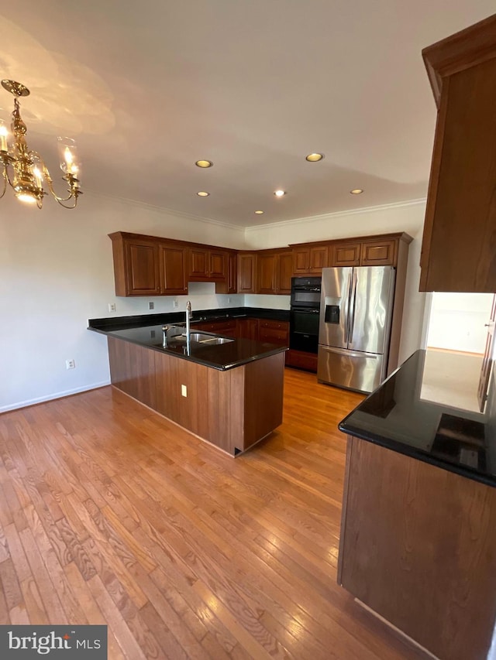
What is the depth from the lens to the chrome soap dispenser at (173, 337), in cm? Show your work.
Opposite edges: (162, 336), (185, 336)
Actual size parallel to the image plane: about 26.2 cm
Size in the image = 185 - 162 = 23 px
Focal length: about 270 px
Depth = focal length * actual size / size in the image = 270 * 26.2 / 23 = 307.6 cm
